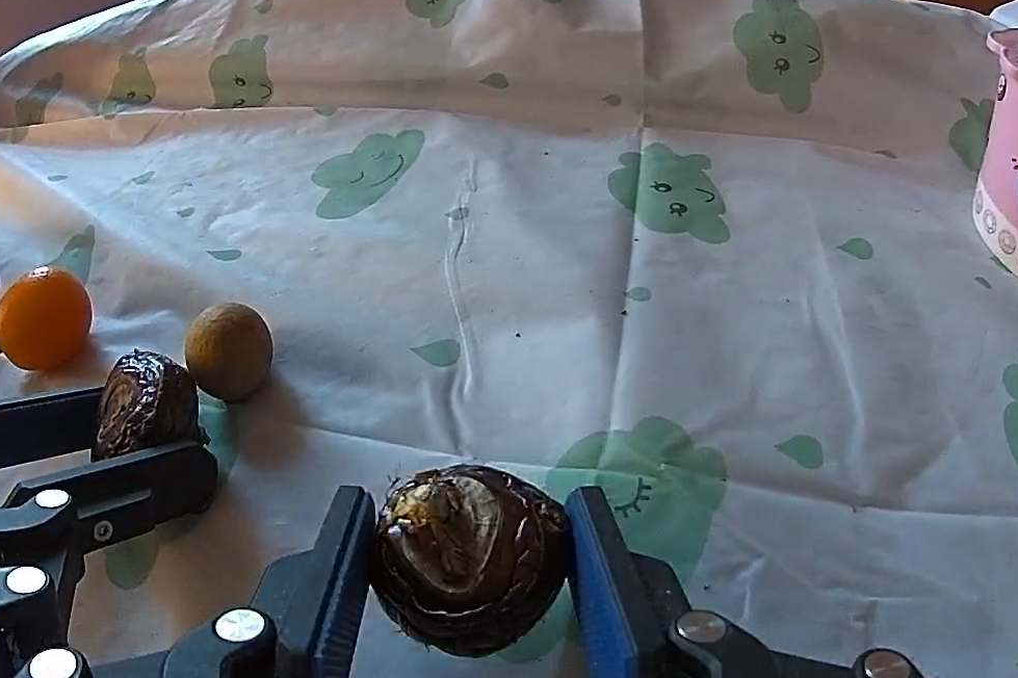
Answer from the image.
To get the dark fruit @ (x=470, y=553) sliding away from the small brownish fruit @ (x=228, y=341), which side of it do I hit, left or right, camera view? left
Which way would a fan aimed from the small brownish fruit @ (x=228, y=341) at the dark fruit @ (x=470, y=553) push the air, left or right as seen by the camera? right
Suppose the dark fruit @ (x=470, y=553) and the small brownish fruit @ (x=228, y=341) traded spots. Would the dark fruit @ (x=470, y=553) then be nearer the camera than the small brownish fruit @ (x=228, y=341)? no
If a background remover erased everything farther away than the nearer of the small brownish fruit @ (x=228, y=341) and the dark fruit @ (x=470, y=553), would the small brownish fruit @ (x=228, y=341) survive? no
